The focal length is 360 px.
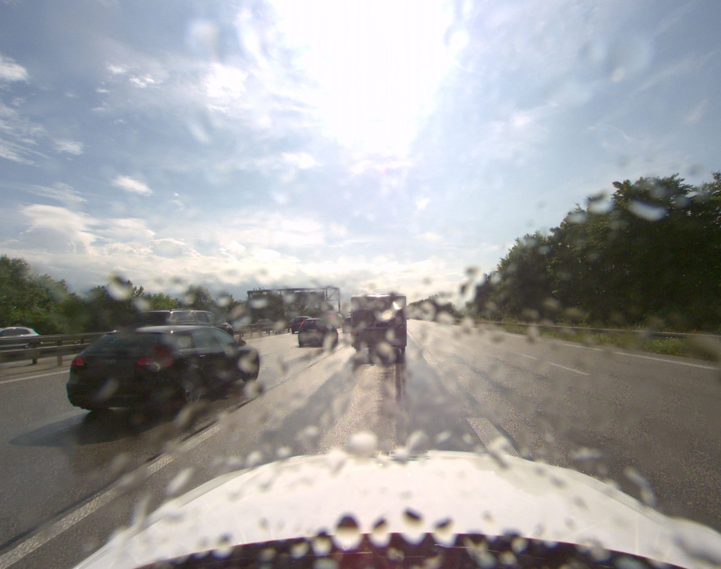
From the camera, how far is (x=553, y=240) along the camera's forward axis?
1034 inches

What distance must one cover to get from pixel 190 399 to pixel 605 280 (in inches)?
979

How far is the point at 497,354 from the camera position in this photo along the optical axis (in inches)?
523

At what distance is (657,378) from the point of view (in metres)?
7.61

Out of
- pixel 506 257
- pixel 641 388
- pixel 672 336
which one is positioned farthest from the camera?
pixel 506 257

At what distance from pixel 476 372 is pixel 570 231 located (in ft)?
69.5

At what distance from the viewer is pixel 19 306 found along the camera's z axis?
4350cm

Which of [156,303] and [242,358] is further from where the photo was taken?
[156,303]

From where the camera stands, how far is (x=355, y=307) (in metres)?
13.9

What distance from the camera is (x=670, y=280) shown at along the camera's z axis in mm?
17551

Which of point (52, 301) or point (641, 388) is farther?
point (52, 301)

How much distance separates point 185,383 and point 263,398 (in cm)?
140

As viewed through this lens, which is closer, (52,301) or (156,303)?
(52,301)

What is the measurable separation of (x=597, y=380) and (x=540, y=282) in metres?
30.3

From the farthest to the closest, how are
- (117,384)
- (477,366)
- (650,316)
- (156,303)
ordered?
(156,303), (650,316), (477,366), (117,384)

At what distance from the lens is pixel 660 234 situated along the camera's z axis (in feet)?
54.8

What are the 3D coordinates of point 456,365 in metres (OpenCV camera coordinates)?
(2.94, 2.41, 10.58)

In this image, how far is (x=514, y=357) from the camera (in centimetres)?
1243

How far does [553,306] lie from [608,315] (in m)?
8.38

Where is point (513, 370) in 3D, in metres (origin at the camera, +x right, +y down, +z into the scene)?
(4.12, 2.27, 9.27)

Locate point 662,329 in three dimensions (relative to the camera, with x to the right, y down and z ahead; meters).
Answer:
(14.76, 2.13, 16.30)

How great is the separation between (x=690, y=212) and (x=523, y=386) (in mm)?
19151

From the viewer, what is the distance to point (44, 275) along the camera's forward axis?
2216 inches
